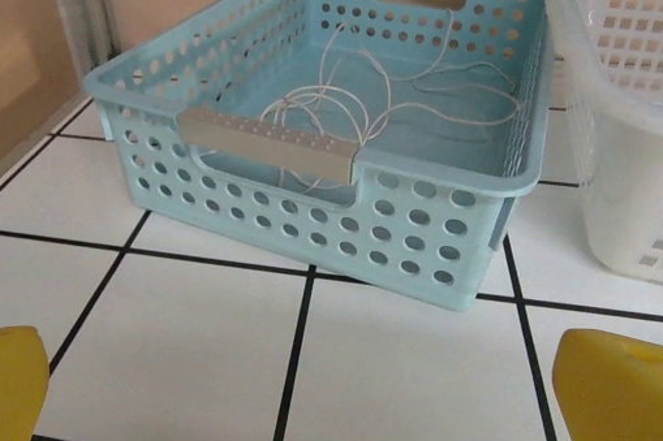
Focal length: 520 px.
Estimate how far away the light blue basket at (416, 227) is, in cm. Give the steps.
Physical size ≈ 19.3 cm
Edges: (96, 97), (542, 148)
Size in the image = sqrt((542 - 96)^2 + (148 - 97)^2) = 449 px
Depth = focal length * physical size / size in the image = 520 * 19.3 / 449 = 22.4 cm
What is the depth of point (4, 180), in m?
0.323
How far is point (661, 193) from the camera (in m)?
0.204
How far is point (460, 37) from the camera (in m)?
0.430
